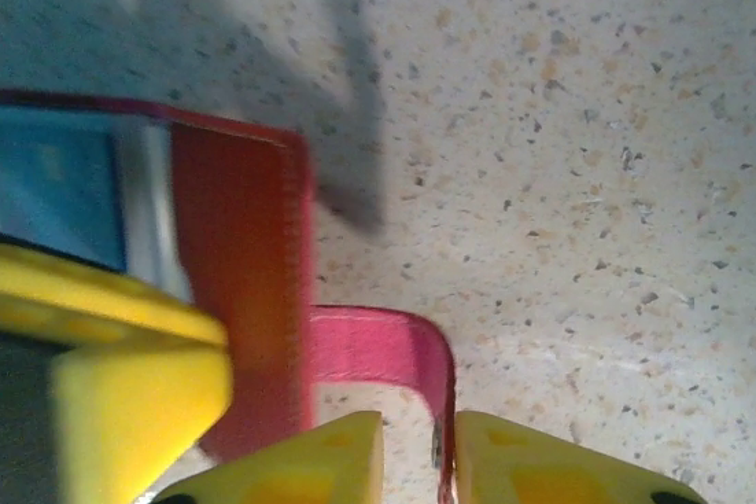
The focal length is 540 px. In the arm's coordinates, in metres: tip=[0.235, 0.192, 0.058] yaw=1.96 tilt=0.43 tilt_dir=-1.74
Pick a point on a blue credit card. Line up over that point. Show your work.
Blue credit card: pixel (47, 161)
Where the gripper would land: (485, 333)
Offset right in the image: about -0.126 m
Offset up in the image: about 0.042 m
Image right, in the arm's axes = (cos(yaw), sin(yaw)) = (cos(1.96), sin(1.96)) = (-0.379, 0.925)
Image up, in the arm's axes = (-sin(yaw), cos(yaw)) = (-0.925, -0.379)
Move = offset right * image right + offset up * image up = -0.126 * (-0.379, 0.925) + 0.042 * (-0.925, -0.379) = (0.009, -0.132) m
New position = tip + move = (0.235, 0.192) + (0.009, -0.132) = (0.244, 0.060) m
Distance to move = sqrt(0.009^2 + (-0.132)^2) = 0.132 m
Lined up to begin with (within 0.02 m)? 0.132 >= 0.02, so no
